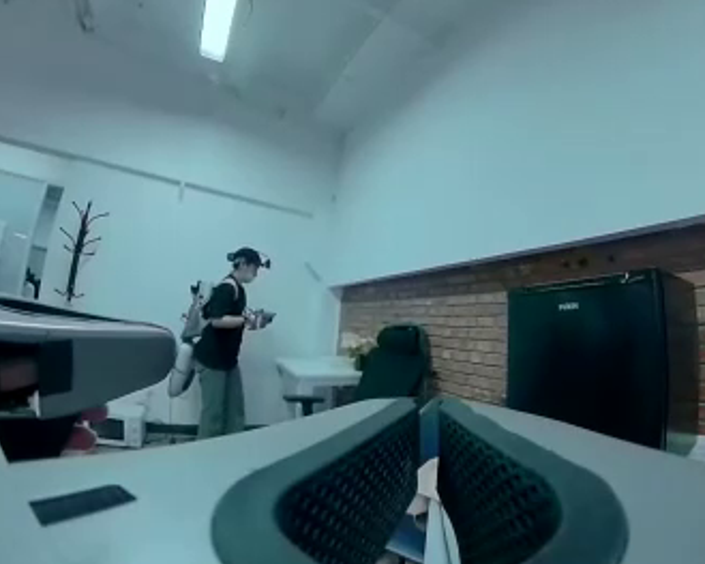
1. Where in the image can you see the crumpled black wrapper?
The camera can't see the crumpled black wrapper from here.
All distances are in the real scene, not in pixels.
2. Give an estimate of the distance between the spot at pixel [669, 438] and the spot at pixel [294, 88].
Around 3562 millimetres.
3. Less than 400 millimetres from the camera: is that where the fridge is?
No.
